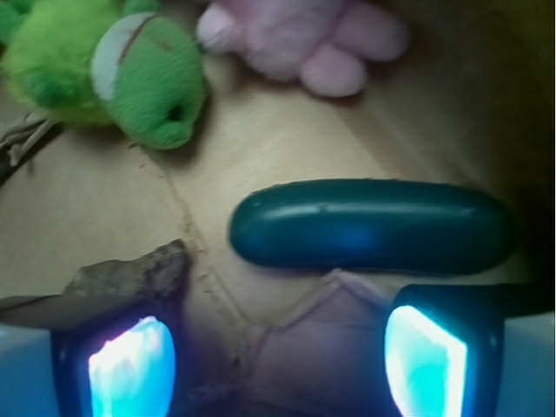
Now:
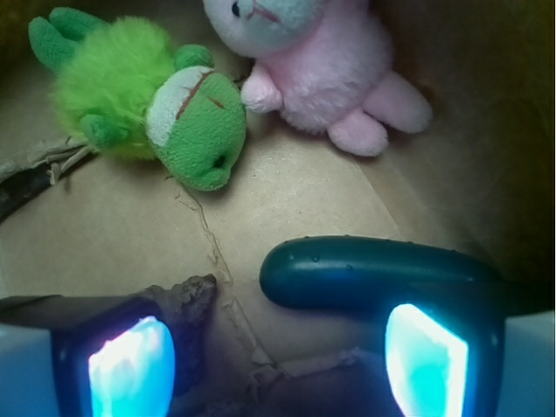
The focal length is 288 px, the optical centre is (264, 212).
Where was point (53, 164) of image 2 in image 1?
[14, 145]
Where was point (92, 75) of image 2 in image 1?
[34, 34]
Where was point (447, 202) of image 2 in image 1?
[436, 139]
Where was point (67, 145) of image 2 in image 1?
[25, 123]
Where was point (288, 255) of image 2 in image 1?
[254, 202]
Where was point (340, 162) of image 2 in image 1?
[315, 109]
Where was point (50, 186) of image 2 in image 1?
[14, 170]
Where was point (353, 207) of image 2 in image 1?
[332, 156]
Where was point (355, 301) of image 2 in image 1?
[337, 251]
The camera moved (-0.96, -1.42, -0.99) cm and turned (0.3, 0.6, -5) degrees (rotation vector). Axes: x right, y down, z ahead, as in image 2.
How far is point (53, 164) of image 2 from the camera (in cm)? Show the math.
In image 1: (14, 145)
Lens distortion: too large to triangulate
Depth by eye: about 11.2 cm
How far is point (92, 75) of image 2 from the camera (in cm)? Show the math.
In image 1: (34, 34)
Lens distortion: too large to triangulate
Depth by eye: about 8.2 cm
